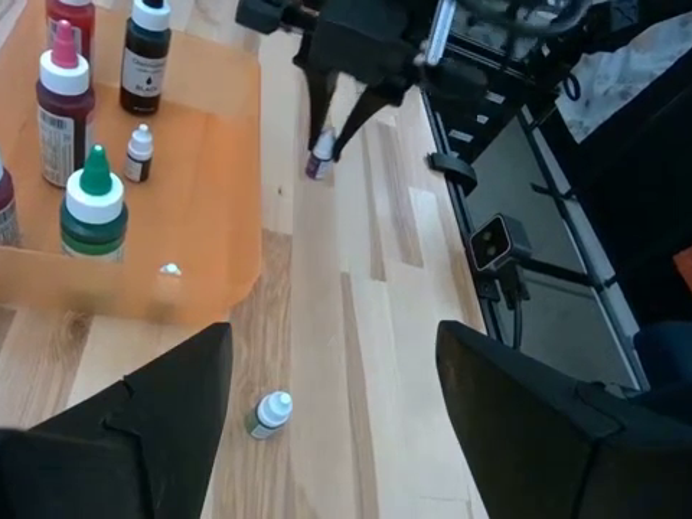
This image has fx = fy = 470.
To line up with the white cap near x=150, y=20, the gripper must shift left.
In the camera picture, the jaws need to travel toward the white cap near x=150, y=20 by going up.
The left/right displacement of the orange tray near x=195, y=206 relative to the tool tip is 9 cm to the left.
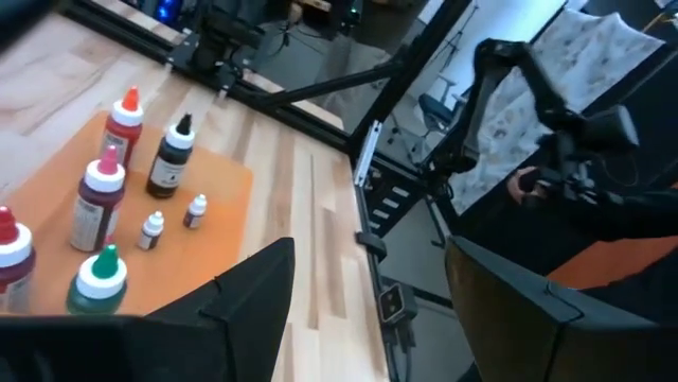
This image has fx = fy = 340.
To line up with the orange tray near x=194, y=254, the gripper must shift left.
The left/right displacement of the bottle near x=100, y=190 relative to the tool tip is 22 cm to the left.
